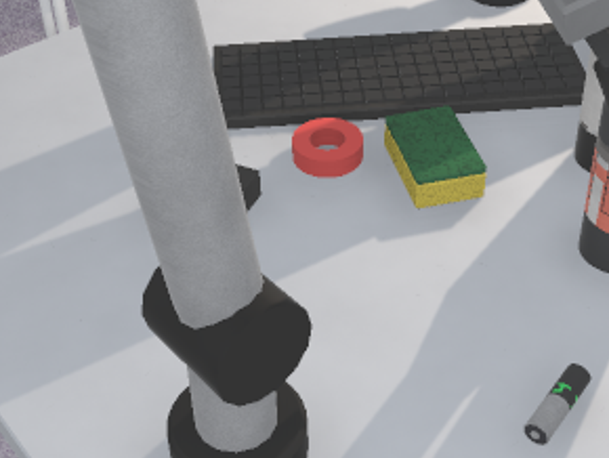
How far is the sponge at (435, 156) from me, looking through this camera?
0.932 meters

distance from camera to the point at (486, 74)?
1.050 meters

What's the distance from my viewpoint to the battery at (557, 404)?
0.751 meters

